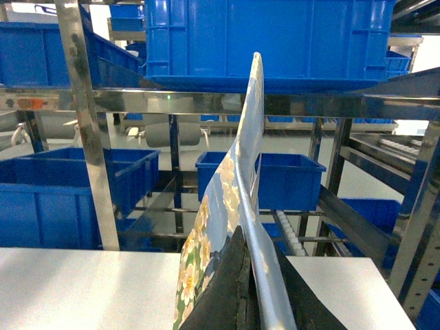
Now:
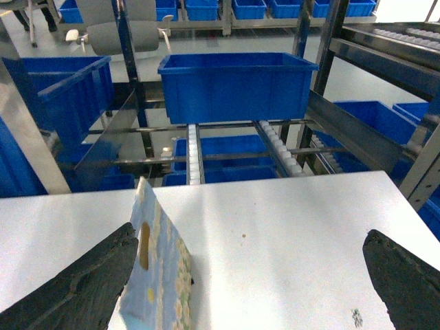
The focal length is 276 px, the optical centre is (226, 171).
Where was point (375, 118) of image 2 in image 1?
[393, 216]
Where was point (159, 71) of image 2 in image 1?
[196, 165]
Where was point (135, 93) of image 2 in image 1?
[175, 179]
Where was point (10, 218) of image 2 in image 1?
[75, 265]
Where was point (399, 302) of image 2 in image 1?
on the gripper
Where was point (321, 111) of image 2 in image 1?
[332, 206]
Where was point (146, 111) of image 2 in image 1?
[182, 194]
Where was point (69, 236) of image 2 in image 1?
[113, 282]
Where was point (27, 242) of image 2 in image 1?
[84, 283]
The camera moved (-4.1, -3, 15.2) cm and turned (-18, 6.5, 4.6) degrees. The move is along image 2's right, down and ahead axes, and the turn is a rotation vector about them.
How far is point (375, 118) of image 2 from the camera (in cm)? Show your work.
Same point in image 1: (393, 216)
Lens distortion: small
With the camera's turn undone = (393, 216) rotated by (18, -6.5, -4.6) degrees = (353, 117)
Parallax in x = 353 − 375 = -22 px
Pixels from centre = 353 − 226 = 127 px
Depth = (focal length × move right − pixels from centre × move ahead) / parallax = (276 × (-4.1) − 127 × 15.2) / (-22) = (-1131.6 − 1930.4) / (-22) = -3062 / (-22) = 139.2 cm
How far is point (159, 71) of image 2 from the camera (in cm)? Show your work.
Same point in image 1: (196, 165)
Lens distortion: small
With the camera's turn undone = (196, 165) rotated by (18, -6.5, -4.6) degrees = (157, 78)
Parallax in y = 78 − 71 = 7 px, too small to triangulate
Depth by eye ≈ 76.2 cm
